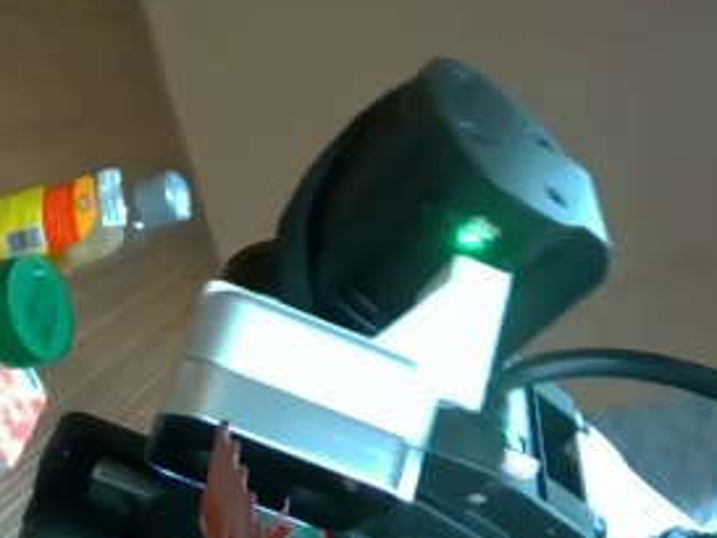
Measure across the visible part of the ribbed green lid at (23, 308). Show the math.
True size ~ 6.2 cm
Opposite edges: (14, 261), (35, 366)
Apparent size = sqrt((35 - 14)**2 + (366 - 261)**2) = 107 px
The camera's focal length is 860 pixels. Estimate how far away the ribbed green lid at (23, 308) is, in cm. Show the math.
Depth = focal length * true size / apparent size = 860 * 6.2 / 107 = 49.8 cm
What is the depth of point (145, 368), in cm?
77.9
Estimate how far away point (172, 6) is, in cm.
89.1
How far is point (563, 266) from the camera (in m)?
0.205
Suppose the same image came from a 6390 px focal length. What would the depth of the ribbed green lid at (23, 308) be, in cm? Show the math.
Depth = focal length * true size / apparent size = 6390 * 6.2 / 107 = 370.3 cm
